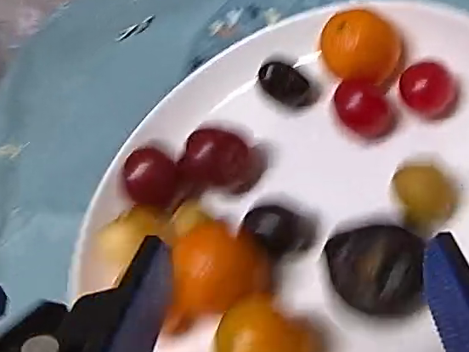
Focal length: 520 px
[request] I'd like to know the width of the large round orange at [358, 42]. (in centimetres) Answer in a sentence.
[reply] I'd say 4.5 centimeters.
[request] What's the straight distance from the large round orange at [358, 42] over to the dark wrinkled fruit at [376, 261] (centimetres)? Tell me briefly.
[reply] Around 12.3 centimeters.
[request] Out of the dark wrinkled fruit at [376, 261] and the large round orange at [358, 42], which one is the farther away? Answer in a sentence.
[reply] The large round orange is deeper.
